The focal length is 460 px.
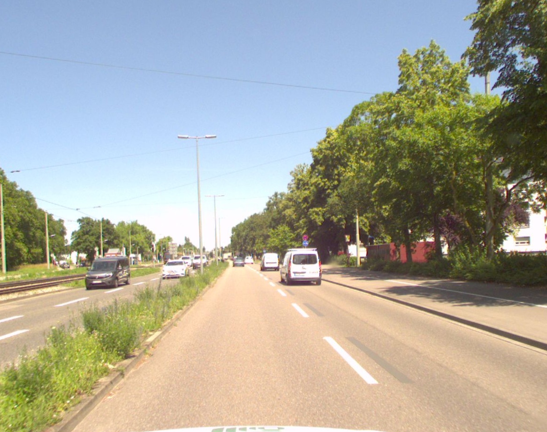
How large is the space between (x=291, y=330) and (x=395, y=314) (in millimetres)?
3443

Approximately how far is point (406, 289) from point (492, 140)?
5969mm

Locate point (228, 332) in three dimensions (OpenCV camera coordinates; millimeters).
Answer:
(-911, 2318, 8955)

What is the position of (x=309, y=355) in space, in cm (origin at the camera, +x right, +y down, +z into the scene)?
(55, 215, 697)

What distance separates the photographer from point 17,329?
10290 mm

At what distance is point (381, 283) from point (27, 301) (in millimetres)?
15717

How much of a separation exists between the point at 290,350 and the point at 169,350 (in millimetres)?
2000

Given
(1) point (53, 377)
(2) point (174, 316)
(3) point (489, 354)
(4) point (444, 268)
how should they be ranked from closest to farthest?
(1) point (53, 377) → (3) point (489, 354) → (2) point (174, 316) → (4) point (444, 268)

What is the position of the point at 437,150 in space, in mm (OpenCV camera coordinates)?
(8168, -3118, 23966)

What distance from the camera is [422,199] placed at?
2678 cm

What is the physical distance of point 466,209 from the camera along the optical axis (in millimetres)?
24957

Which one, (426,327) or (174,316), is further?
(174,316)

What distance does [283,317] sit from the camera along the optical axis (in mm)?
11079

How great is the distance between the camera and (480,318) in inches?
388

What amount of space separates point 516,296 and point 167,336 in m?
10.1

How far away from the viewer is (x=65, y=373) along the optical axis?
4.80m

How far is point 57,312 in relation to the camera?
1376 centimetres

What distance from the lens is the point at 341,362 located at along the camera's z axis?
643 cm

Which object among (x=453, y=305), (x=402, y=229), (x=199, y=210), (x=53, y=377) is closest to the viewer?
(x=53, y=377)

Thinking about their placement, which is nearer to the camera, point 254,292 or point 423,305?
point 423,305

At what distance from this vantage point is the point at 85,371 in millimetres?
5101

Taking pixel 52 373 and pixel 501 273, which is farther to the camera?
pixel 501 273

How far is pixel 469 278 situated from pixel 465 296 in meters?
6.54
